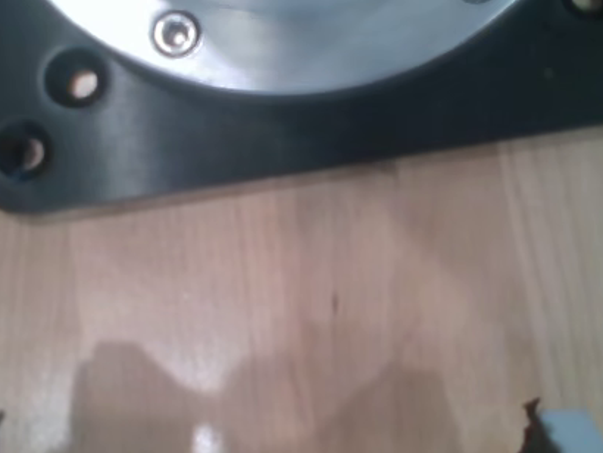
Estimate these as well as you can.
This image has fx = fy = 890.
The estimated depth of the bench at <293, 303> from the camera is 17.0 cm.
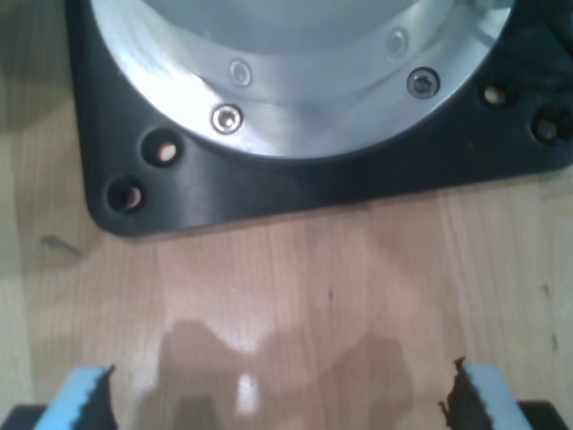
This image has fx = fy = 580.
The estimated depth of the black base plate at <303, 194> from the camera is 16.7 cm.
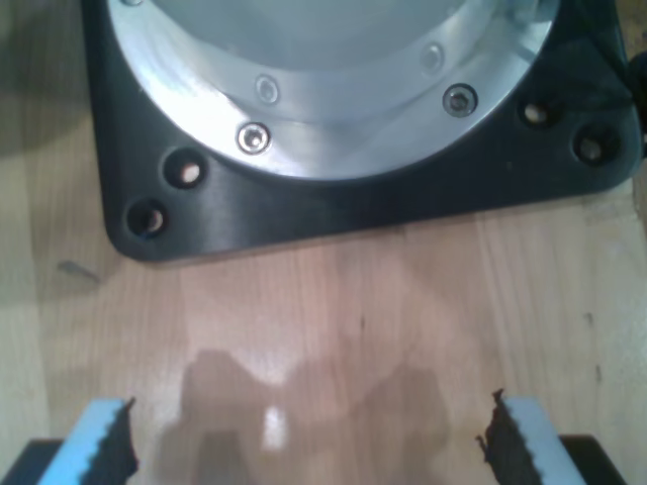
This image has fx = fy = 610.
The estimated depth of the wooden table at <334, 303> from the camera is 17.0 cm.
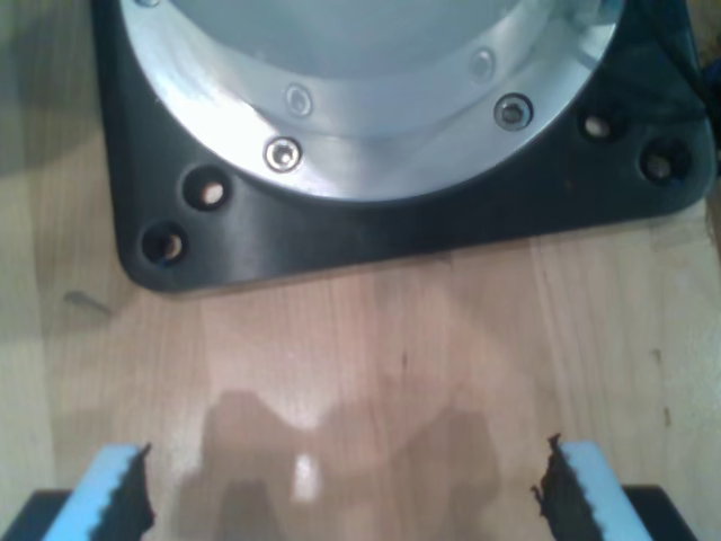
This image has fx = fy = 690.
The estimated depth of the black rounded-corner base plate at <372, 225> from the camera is 15.6 cm.
